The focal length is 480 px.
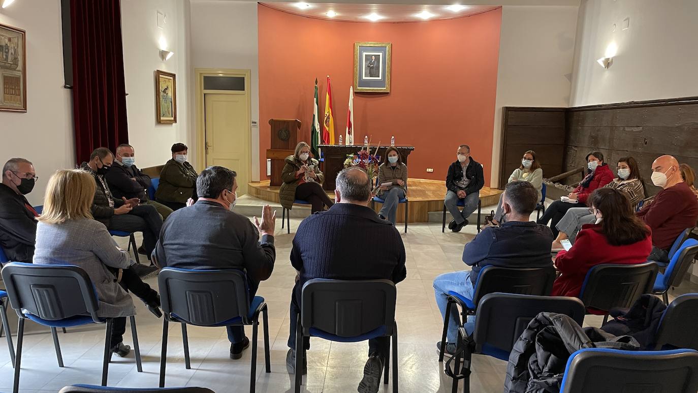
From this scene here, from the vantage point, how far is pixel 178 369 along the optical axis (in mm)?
2719

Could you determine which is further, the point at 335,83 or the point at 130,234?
the point at 335,83

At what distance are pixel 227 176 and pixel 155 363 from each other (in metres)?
1.21

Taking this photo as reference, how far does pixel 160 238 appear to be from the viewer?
2473 millimetres

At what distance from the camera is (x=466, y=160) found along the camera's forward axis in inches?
250

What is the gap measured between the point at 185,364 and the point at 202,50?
6.75 meters

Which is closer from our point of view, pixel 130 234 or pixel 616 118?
pixel 130 234

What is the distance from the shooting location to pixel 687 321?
2.02 m

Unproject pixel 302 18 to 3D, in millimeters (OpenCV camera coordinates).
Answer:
(-894, -3392, 9125)

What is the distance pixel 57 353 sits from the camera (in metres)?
2.72

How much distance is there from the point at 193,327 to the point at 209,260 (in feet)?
3.80

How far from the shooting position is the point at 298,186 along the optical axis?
19.9 ft

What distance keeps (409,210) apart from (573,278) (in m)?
4.30

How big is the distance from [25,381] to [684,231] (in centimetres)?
449

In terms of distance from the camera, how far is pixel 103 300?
2.44 meters

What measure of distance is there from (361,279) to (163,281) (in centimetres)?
94

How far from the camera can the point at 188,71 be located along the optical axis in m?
8.25

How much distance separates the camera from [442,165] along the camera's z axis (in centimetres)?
966

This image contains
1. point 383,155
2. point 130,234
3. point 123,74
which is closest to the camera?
point 130,234

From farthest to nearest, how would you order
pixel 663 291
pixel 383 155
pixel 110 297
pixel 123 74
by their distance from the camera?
pixel 383 155
pixel 123 74
pixel 663 291
pixel 110 297

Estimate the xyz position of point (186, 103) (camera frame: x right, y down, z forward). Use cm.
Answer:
(-278, -159, 822)

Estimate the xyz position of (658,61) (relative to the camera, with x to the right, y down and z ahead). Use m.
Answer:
(3.68, -1.60, 5.71)
